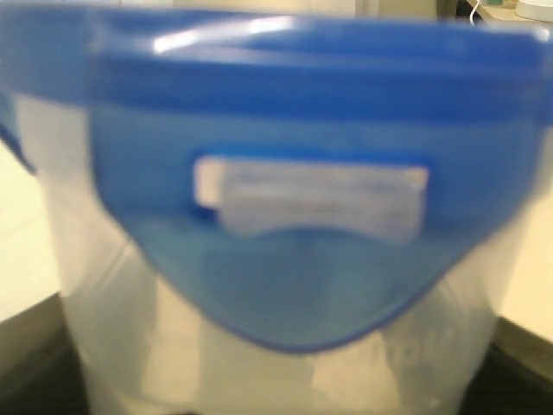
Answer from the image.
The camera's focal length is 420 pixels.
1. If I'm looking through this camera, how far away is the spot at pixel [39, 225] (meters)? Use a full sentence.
The spot at pixel [39, 225] is at a depth of 0.319 meters.
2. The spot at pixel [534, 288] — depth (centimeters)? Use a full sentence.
Looking through the camera, the spot at pixel [534, 288] is about 25.6 centimeters away.
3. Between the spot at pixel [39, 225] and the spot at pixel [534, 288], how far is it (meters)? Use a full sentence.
The 3D distance between the spot at pixel [534, 288] and the spot at pixel [39, 225] comes to 0.337 meters.
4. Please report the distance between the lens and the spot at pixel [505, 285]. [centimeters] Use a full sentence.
Measured from the camera, the spot at pixel [505, 285] is 25.6 centimeters away.
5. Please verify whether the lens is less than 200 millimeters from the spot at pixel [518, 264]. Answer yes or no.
No.
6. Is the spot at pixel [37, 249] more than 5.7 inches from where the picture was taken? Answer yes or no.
Yes.
